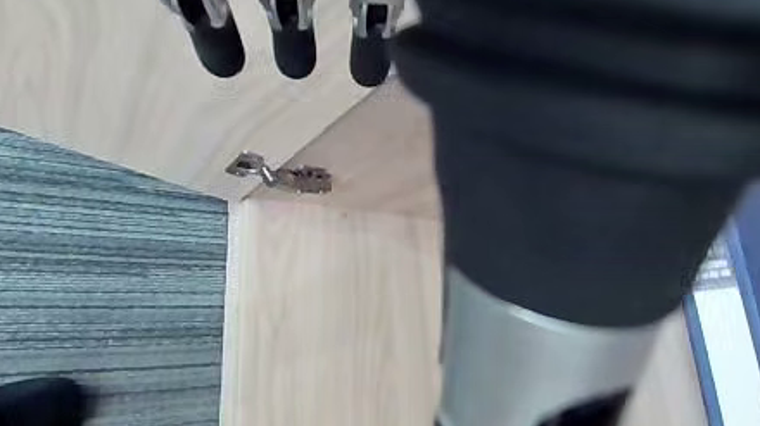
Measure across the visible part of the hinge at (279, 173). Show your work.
Actual size: about 9.9 cm
Edge pixels: (232, 163), (331, 185)
Size in the image = sqrt((331 - 232)^2 + (185 - 163)^2) = 101 px
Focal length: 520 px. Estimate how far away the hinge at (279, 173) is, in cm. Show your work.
Depth = focal length * actual size / size in the image = 520 * 9.9 / 101 = 51.0 cm
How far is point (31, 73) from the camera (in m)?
0.382
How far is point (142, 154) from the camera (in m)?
0.503
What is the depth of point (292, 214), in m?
0.603
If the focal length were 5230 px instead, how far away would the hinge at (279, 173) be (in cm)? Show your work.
Depth = focal length * actual size / size in the image = 5230 * 9.9 / 101 = 512.6 cm
